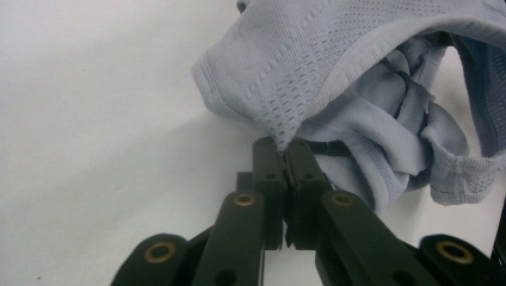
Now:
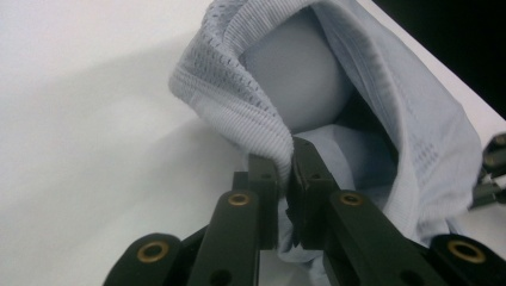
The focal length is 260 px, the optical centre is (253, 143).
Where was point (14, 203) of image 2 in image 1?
[1, 113]
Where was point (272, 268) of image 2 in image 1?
hidden
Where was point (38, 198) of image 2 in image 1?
[26, 111]
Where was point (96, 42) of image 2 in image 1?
out of view
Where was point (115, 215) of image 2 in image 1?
[106, 136]
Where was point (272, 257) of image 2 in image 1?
hidden
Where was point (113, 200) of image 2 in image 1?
[105, 122]
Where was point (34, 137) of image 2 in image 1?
[21, 53]
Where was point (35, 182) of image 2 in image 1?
[22, 96]
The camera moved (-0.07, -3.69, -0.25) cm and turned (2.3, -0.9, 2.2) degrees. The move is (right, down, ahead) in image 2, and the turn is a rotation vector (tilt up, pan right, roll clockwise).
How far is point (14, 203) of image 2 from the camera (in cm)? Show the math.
Same point in image 1: (1, 113)
Lens distortion: small
With the camera's turn undone = (1, 113) rotated by (-2.3, 0.9, -2.2) degrees = (9, 133)
Disparity in y = 133 - 203 = -70 px
Pixels from centre = 133 - 143 = -10 px
Depth = (focal length * move down - pixels from centre * move ahead) / disparity = (260 * (-3.69) - (-10) * (-0.25)) / (-70) = (-959.4 - 2.5) / (-70) = -961.9 / (-70) = 13.7 cm
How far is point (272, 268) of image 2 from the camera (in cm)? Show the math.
Same point in image 1: hidden, so can't triangulate
Depth by eye ~ 16.9 cm
